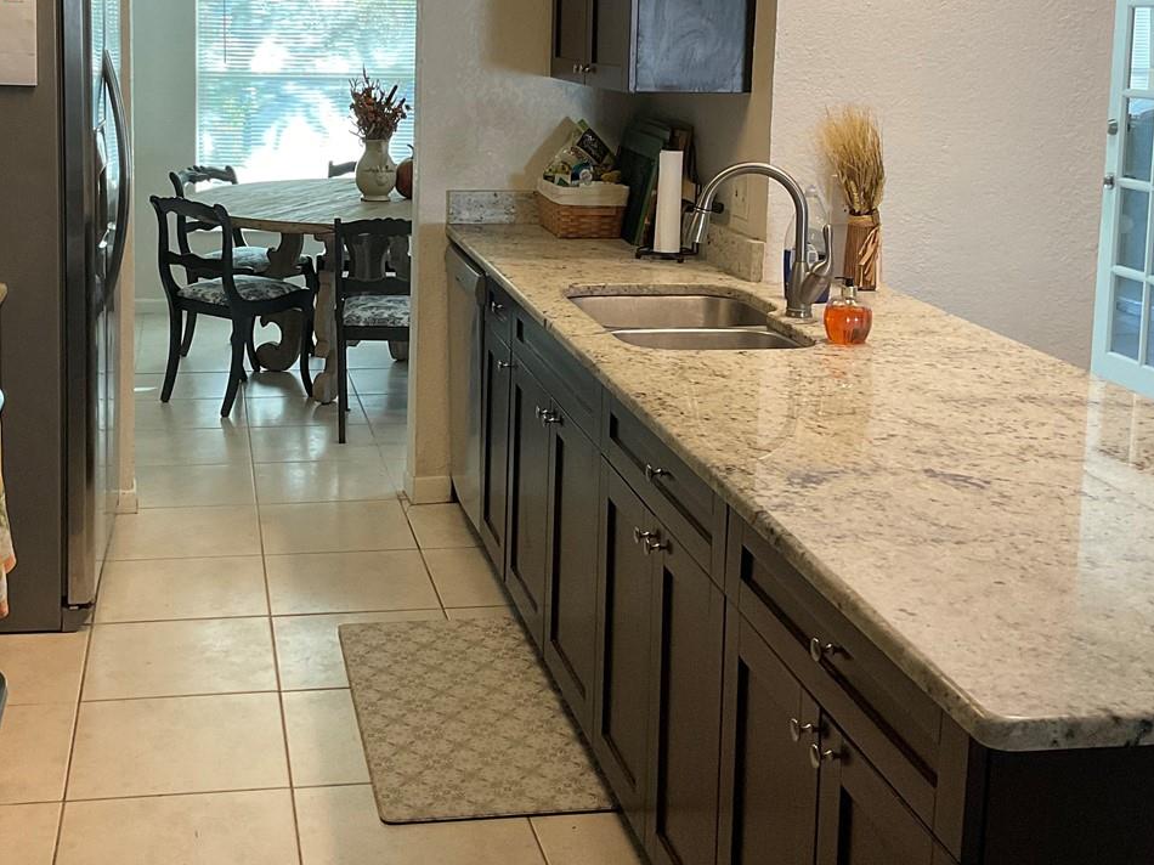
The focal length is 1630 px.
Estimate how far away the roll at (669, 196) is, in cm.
445.8
